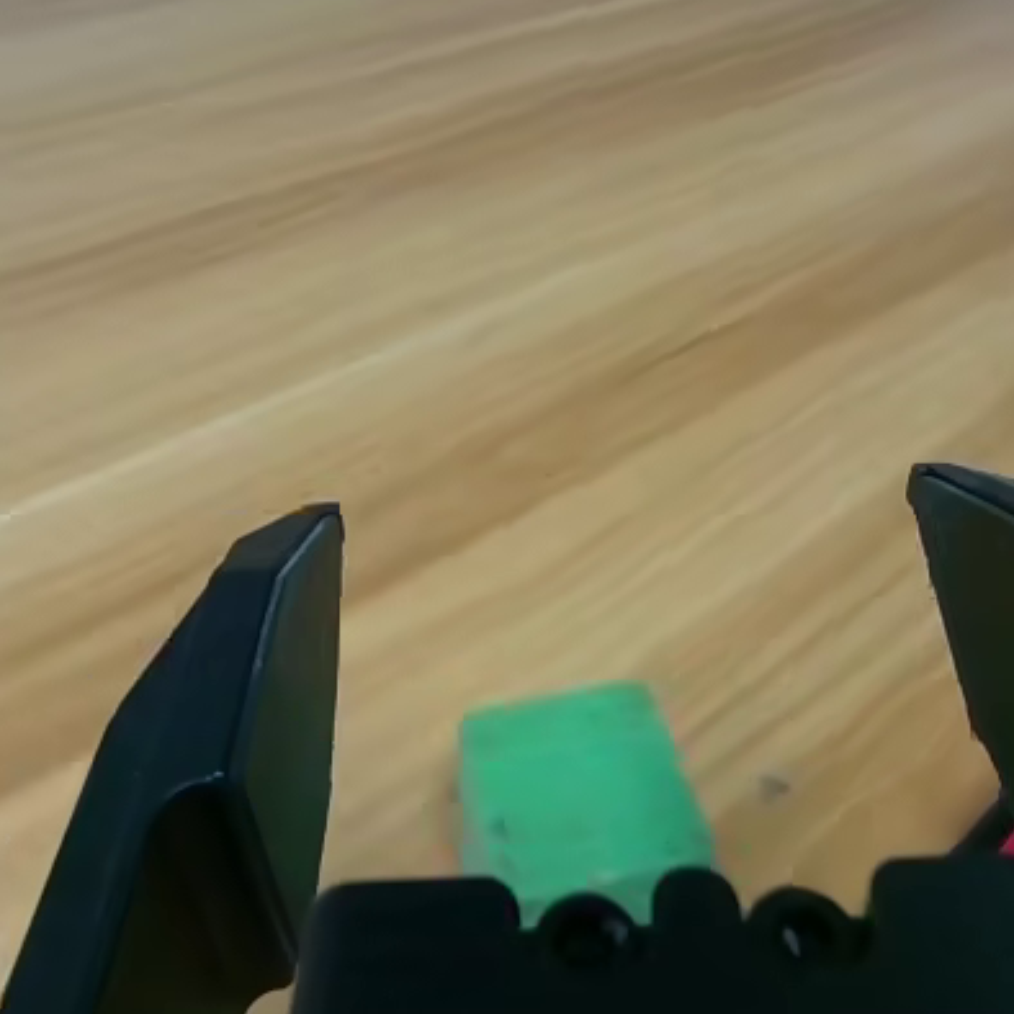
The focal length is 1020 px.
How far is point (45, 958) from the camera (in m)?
0.06
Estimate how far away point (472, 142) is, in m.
0.45
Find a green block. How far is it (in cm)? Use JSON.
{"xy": [575, 801], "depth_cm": 18.7}
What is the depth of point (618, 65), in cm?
51.3
